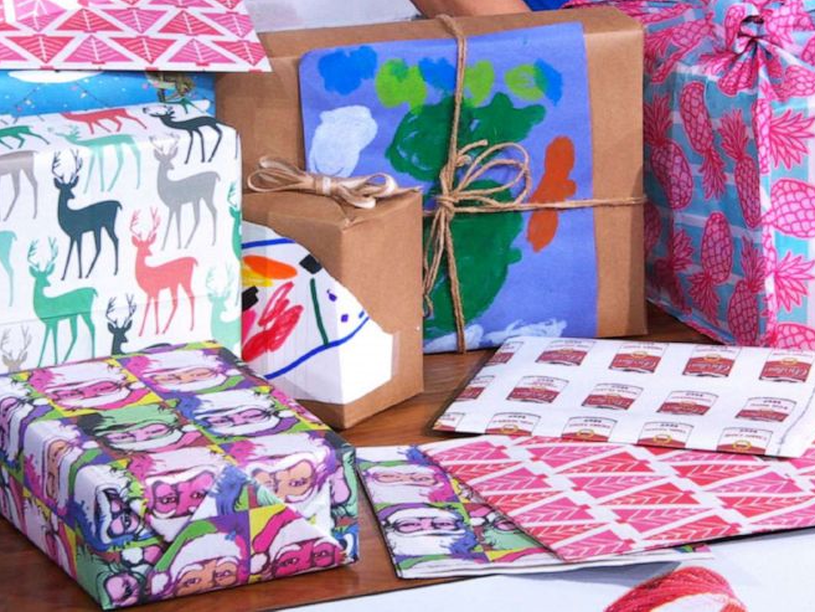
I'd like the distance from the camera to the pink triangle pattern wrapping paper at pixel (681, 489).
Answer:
Approximately 1.98 m
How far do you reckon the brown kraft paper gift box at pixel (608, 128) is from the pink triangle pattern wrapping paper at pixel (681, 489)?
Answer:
Approximately 0.42 m
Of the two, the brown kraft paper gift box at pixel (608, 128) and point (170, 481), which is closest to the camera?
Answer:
Point (170, 481)
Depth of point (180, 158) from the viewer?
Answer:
Approximately 2.02 m
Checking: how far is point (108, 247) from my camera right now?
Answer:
Approximately 2.02 m
